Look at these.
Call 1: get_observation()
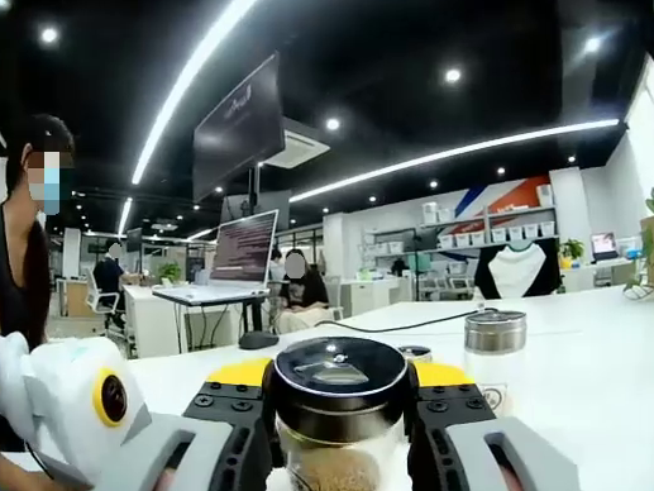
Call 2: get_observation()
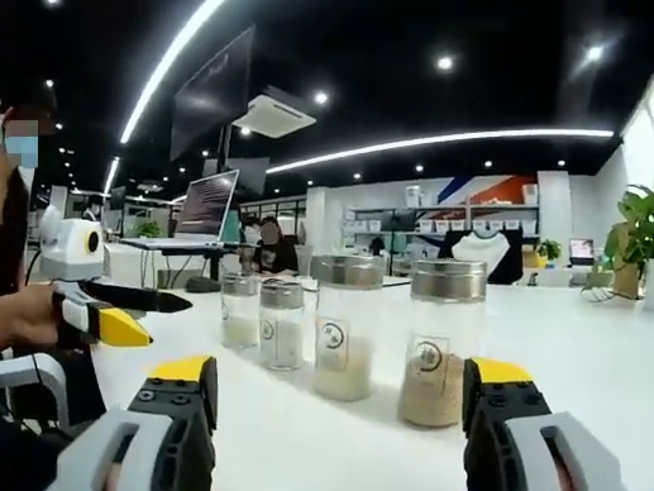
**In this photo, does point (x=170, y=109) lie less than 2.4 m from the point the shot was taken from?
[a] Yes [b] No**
b

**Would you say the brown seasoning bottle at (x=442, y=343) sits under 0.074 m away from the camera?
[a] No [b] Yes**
a

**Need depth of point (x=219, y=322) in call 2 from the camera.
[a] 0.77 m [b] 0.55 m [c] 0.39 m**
c

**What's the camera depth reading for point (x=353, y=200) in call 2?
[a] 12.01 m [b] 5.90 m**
b

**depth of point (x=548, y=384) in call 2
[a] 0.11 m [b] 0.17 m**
b

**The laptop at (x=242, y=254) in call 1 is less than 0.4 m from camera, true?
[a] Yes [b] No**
b

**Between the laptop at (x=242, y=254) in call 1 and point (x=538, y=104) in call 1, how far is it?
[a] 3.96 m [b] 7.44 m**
a

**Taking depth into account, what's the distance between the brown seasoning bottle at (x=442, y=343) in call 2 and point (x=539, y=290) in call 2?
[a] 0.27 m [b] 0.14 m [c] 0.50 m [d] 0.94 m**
d

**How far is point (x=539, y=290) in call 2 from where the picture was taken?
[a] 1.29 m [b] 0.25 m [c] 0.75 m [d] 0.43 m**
c

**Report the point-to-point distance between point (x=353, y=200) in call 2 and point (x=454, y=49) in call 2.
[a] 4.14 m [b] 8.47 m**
a

